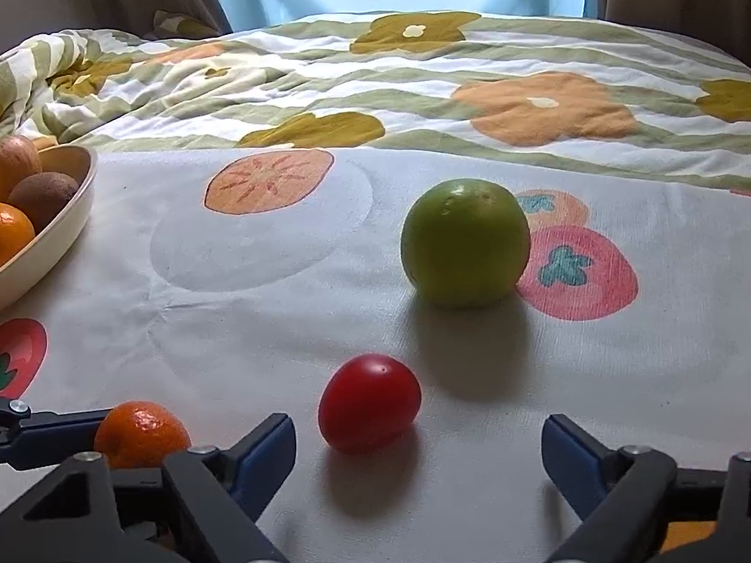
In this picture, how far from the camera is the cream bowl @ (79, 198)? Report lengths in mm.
It's 262 millimeters away.

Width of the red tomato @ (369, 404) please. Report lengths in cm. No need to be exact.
I'd put it at 3 centimeters.

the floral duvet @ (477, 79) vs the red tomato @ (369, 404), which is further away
The more distant is the floral duvet.

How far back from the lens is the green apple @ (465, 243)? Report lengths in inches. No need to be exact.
About 8 inches from the camera.

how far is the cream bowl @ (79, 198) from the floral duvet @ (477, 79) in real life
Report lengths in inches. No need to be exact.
Roughly 29 inches.

